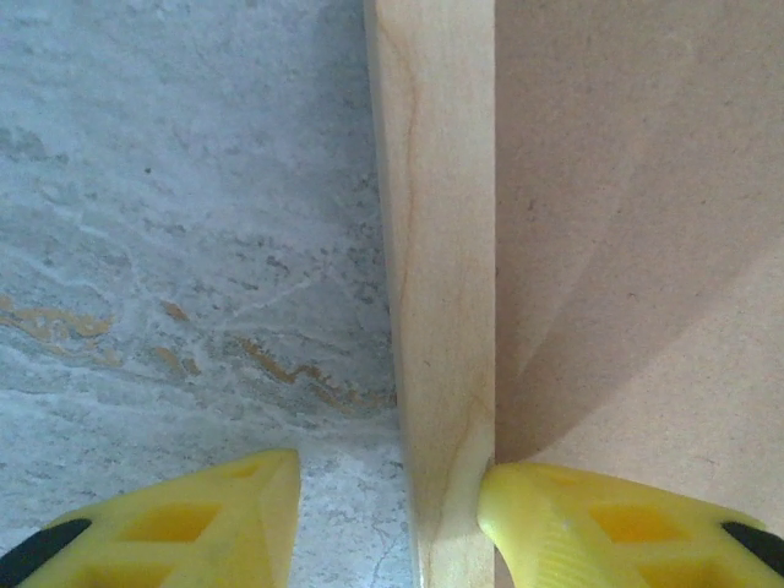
**Question:** Horizontal and vertical move so the jaws point at the board at (x=637, y=221)?
[a] left by 4.0 cm; up by 4.7 cm
[b] right by 4.0 cm; down by 4.7 cm
[c] right by 4.0 cm; up by 4.7 cm
[d] left by 4.0 cm; down by 4.7 cm
**Answer:** c

**Question:** Range to the board at (x=637, y=221)?
[a] 5.1 cm
[b] 8.3 cm
**Answer:** b

